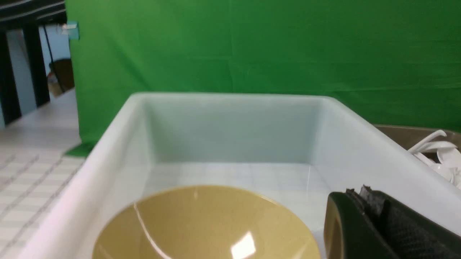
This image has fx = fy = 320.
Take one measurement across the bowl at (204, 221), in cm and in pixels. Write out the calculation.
Physical size ~ 21.5 cm
Edge pixels: (109, 222), (302, 222)
Apparent size = 302 - 109 = 193 px
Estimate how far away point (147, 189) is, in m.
0.582
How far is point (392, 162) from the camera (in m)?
0.431
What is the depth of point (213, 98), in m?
0.643
